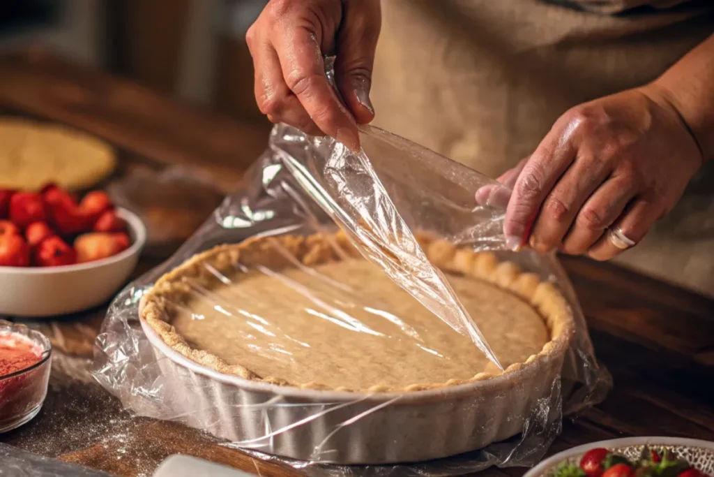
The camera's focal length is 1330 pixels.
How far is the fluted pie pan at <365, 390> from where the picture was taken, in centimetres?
71.9 centimetres
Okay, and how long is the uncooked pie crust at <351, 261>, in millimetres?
283 millimetres
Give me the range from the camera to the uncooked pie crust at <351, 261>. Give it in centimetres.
92.1 centimetres
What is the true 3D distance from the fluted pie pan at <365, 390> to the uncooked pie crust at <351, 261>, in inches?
8.4 inches
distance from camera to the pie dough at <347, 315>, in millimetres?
829 millimetres
